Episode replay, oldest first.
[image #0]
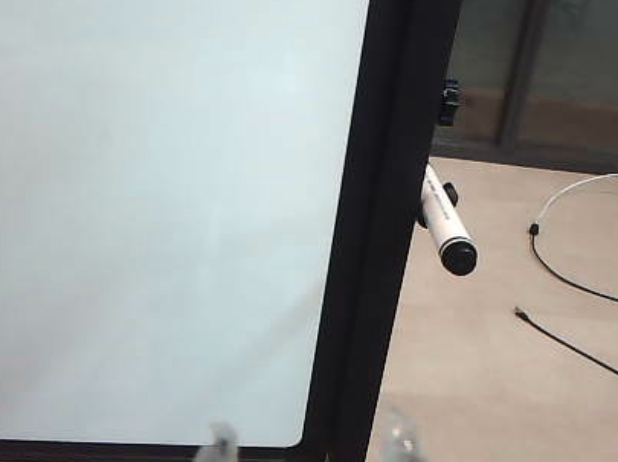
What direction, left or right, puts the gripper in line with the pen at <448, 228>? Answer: Hmm, right.
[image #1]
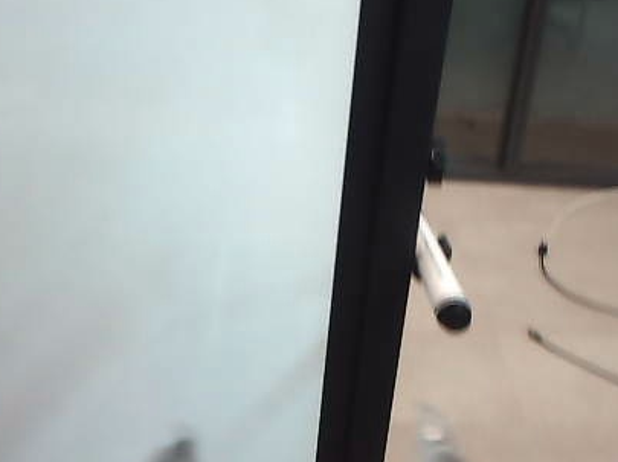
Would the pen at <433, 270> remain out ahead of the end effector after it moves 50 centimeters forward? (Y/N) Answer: N
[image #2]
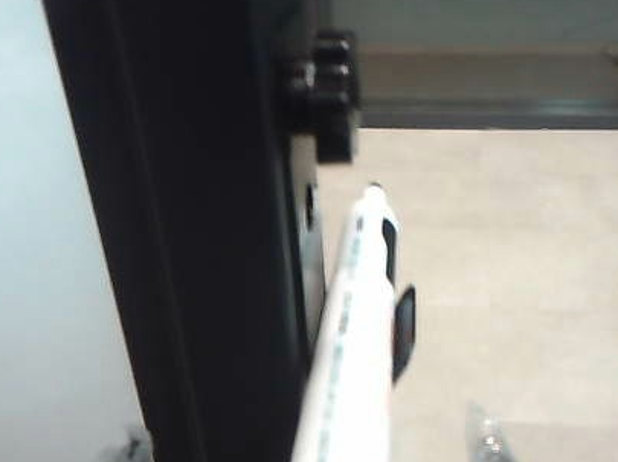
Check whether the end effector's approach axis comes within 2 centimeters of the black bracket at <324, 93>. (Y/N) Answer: N
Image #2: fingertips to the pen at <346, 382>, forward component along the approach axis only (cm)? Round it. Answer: The pen at <346, 382>: 2 centimeters.
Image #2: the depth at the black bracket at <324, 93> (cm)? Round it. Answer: The depth is 11 centimeters.
